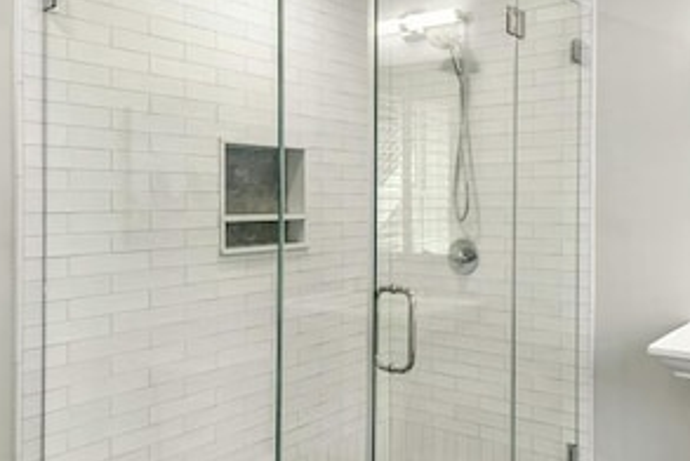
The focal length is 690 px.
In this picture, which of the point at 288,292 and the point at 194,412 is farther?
the point at 194,412

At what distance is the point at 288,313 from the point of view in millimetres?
1655

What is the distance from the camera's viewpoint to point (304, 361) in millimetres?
1702

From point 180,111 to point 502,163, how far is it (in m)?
1.13

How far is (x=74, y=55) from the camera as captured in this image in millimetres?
2271

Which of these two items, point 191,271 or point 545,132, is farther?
point 545,132

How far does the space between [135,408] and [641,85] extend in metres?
2.23

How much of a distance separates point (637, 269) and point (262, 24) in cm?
179

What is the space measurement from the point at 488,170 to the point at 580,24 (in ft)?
3.05

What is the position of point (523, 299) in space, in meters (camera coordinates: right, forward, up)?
(0.71, 2.60, -0.27)

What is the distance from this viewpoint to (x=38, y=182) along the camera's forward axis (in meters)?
2.27

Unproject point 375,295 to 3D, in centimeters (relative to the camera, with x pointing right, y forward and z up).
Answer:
(9, 185, -18)

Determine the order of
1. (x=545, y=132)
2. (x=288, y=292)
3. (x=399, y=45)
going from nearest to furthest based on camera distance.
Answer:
(x=288, y=292) < (x=399, y=45) < (x=545, y=132)

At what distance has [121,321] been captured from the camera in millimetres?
2210

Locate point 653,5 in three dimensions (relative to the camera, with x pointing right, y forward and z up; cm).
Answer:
(124, 268, 89)

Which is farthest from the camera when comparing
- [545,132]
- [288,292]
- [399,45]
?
[545,132]

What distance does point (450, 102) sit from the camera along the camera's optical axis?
2228 millimetres

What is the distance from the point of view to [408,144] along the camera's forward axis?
2014mm

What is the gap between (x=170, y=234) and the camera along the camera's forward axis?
2.11m

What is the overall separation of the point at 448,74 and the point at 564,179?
86 cm

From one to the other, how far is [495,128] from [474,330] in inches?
28.8

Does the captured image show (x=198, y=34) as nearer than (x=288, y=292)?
No

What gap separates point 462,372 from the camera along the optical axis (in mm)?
2283
